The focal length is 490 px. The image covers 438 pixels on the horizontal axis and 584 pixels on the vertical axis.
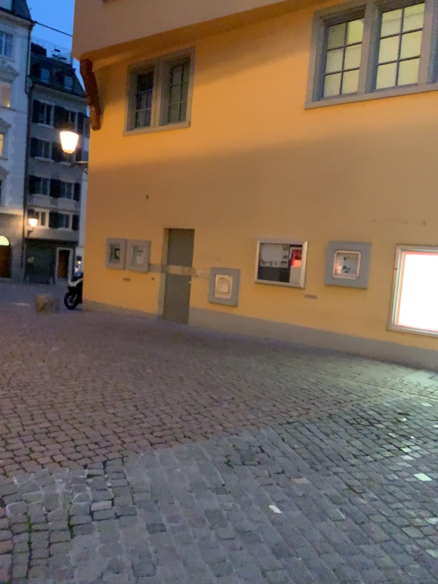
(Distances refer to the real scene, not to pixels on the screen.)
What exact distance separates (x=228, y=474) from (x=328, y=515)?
70 centimetres

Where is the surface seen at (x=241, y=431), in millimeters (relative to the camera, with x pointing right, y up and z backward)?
(191, -1174, -3936)

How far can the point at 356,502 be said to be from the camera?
2871mm

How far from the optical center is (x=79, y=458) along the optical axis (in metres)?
3.19

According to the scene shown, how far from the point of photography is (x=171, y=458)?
330 centimetres

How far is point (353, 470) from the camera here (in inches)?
131

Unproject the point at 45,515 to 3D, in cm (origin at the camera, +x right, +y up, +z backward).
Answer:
(-89, -118, -250)

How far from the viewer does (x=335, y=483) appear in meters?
3.10

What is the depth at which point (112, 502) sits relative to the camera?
268cm

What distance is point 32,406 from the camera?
161 inches

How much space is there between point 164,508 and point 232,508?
1.24 feet

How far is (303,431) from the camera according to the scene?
13.3 feet

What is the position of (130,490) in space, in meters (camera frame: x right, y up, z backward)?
(-0.51, -1.18, -2.82)

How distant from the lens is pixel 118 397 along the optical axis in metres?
4.57
